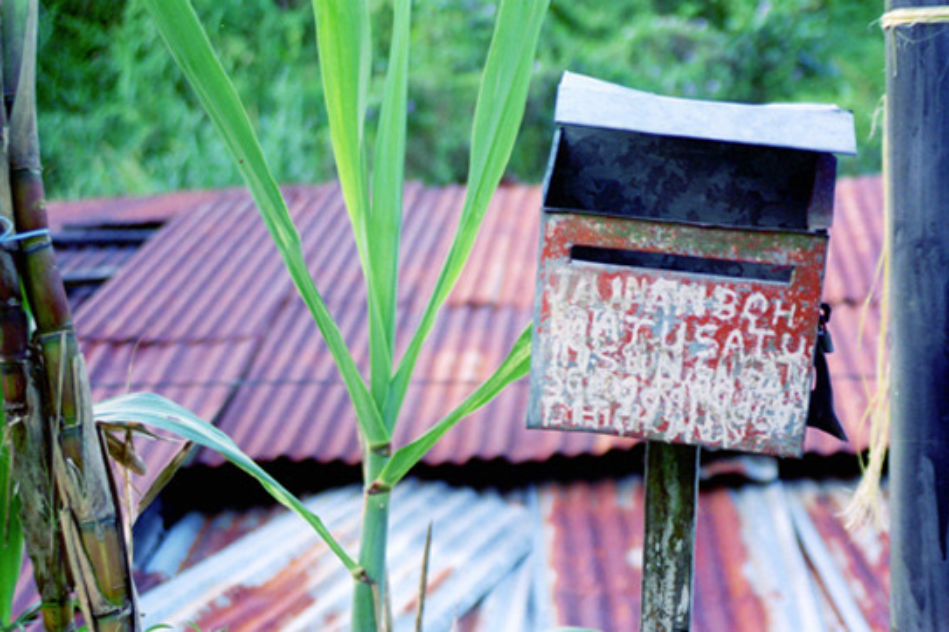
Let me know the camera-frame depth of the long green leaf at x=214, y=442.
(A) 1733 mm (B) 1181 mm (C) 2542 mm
B
